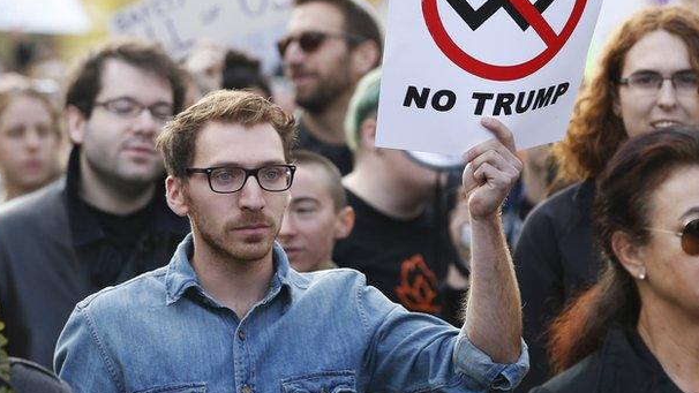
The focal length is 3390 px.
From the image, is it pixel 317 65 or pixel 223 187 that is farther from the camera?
pixel 317 65

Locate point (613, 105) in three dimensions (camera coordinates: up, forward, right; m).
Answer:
(0.27, 10.02, 0.78)

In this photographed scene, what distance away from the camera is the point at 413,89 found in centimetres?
797

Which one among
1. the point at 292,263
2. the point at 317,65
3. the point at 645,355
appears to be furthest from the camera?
the point at 317,65

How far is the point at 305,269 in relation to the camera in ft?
36.7

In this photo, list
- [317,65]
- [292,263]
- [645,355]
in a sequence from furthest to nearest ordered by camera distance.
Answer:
[317,65], [292,263], [645,355]

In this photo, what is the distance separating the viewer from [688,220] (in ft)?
23.8

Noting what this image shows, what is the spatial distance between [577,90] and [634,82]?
4.77 ft

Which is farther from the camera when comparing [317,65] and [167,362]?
[317,65]

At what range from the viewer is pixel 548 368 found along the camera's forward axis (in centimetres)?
907

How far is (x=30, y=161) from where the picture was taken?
16.1 meters

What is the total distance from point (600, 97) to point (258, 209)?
219cm

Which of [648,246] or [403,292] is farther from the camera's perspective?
[403,292]

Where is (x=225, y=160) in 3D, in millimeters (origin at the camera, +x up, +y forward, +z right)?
(86, 8196, -299)

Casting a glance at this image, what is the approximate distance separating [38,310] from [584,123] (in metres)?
2.06

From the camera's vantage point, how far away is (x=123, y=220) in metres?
11.4

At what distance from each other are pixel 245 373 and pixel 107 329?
1.12ft

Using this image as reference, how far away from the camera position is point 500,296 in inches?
301

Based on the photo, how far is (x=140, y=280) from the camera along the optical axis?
818 centimetres

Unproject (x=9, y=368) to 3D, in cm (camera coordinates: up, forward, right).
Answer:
(-33, 661, -66)

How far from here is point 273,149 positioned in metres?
8.27

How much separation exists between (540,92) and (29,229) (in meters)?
3.49

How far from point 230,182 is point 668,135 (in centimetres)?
120
